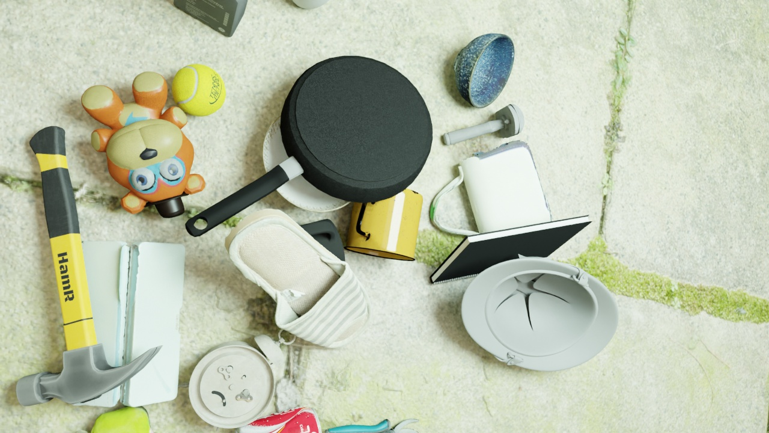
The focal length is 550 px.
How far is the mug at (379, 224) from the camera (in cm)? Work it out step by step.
Edges: (349, 224), (419, 224)
Physical span ≈ 9.7 cm
Span in the image = 419 - 349 = 70 px
Depth = focal length × physical span / span in the image = 550 × 9.7 / 70 = 76.2 cm
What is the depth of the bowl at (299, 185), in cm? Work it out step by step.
Edges: (271, 123), (342, 207)
Physical span ≈ 15.0 cm
Span in the image = √((342 - 271)² + (207 - 123)²) = 110 px
Depth = focal length × physical span / span in the image = 550 × 15.0 / 110 = 75.0 cm
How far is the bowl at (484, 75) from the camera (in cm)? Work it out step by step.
Edges: (484, 34), (484, 107)
Physical span ≈ 11.3 cm
Span in the image = 107 - 34 = 73 px
Depth = focal length × physical span / span in the image = 550 × 11.3 / 73 = 85.1 cm
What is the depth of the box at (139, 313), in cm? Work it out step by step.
Edges: (133, 244), (133, 406)
Physical span ≈ 20.0 cm
Span in the image = 406 - 244 = 162 px
Depth = focal length × physical span / span in the image = 550 × 20.0 / 162 = 67.9 cm
